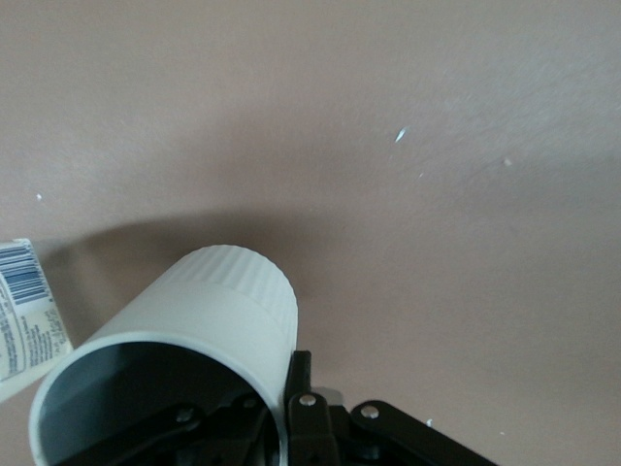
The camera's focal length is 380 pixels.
The camera is separated from point [242, 190] by 229 mm.
As far as I can tell, point [51, 52] is 228 mm from the camera.
Measured from the camera, point [466, 360] is 232 mm away.
Of point [246, 377] and point [579, 370], the camera is farther from point [579, 370].
The real-world distance between point [242, 190] and point [246, 377] is approximately 136 mm.
